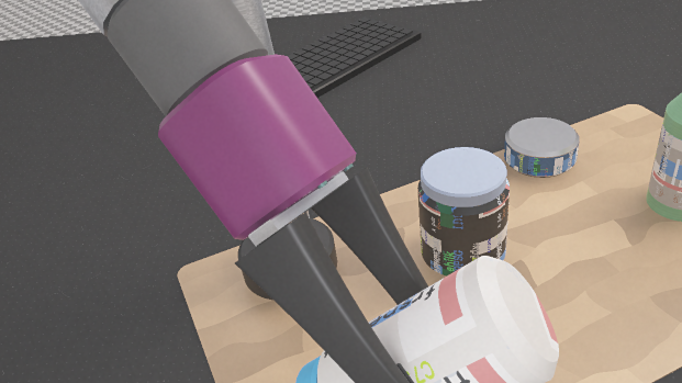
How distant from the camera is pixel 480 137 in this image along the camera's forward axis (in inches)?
32.05

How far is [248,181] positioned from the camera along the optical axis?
0.27 metres

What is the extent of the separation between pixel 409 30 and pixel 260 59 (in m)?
0.83

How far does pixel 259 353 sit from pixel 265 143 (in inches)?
13.70

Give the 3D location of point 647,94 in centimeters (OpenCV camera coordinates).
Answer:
(41.7, -13.2, 85.1)

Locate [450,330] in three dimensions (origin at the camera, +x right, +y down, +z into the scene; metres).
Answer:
(0.046, 0.059, 0.266)

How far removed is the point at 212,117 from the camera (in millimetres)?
269

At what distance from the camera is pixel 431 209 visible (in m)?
0.57

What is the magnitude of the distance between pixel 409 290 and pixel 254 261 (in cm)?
10.3

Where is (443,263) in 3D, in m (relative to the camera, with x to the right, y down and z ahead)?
(0.098, 0.069, 0.603)

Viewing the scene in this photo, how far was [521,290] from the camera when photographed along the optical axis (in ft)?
0.94

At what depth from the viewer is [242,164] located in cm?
27.0

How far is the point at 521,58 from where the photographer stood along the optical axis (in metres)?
0.98

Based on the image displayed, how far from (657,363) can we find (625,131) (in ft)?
1.20

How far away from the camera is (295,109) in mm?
282

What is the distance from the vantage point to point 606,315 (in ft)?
1.82
